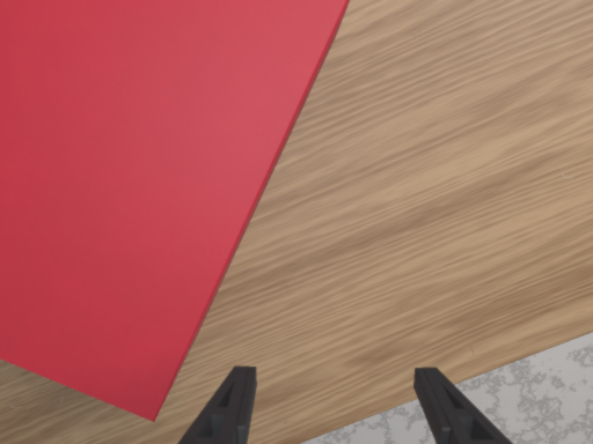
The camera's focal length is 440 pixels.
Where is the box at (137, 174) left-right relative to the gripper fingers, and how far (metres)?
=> left 0.066
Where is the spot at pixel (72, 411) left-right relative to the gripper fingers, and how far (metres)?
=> left 0.144
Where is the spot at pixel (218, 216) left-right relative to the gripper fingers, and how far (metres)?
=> left 0.039
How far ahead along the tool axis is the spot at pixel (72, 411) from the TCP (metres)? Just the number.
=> 0.102
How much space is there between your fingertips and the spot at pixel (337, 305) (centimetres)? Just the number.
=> 10.8
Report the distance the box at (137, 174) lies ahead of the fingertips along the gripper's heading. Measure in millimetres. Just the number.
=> 28
